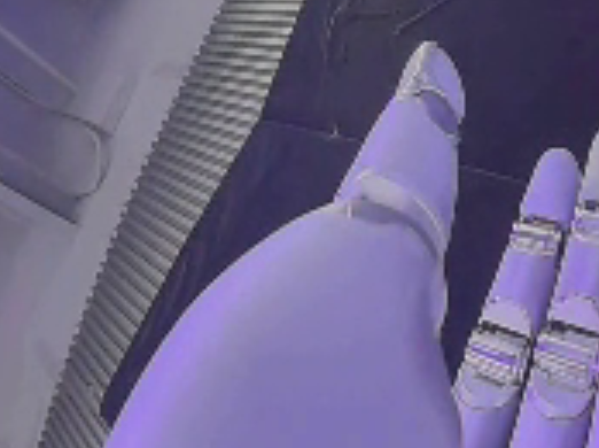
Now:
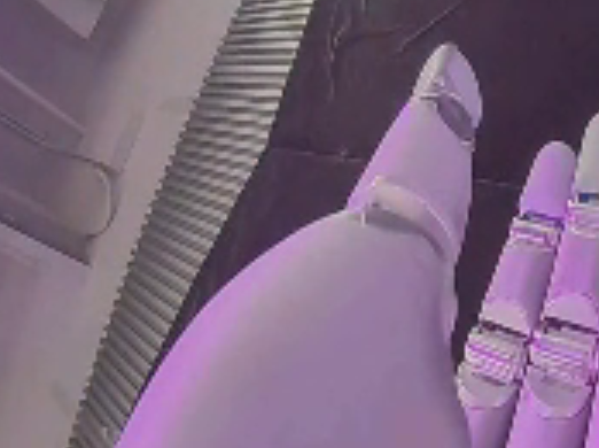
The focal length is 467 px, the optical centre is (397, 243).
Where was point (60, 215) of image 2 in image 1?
[50, 173]
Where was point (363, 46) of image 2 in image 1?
[360, 26]
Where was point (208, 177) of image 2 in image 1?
[199, 144]
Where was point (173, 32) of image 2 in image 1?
out of view
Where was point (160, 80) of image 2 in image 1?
[155, 44]
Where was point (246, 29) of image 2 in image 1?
out of view
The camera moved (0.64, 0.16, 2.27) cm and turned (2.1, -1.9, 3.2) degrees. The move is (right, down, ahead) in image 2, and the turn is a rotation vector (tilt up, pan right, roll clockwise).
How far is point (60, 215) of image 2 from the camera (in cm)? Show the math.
Same point in image 1: (50, 173)
Lens distortion: too large to triangulate
Depth by eye ≈ 155.1 cm
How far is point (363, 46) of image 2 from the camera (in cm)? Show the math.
Same point in image 1: (360, 26)
Lens distortion: too large to triangulate
Depth by eye ≈ 112.9 cm
